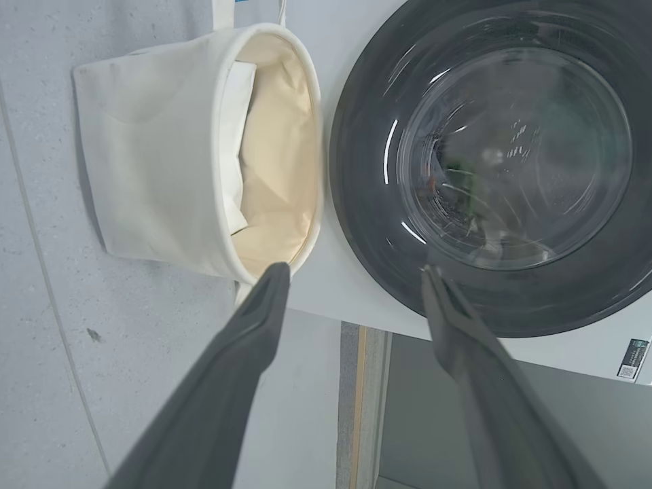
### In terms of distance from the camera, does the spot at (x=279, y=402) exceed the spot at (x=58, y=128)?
Yep.

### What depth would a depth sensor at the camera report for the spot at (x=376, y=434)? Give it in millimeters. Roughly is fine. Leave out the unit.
1859

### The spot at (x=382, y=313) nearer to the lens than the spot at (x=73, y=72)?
Nope.

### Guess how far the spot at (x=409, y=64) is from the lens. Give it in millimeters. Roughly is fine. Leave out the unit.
431

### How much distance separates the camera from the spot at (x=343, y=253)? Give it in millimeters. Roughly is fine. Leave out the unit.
576

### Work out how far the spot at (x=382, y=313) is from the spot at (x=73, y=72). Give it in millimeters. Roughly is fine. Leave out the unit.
534

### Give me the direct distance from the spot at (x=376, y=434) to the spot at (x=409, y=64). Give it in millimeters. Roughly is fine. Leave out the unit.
1951

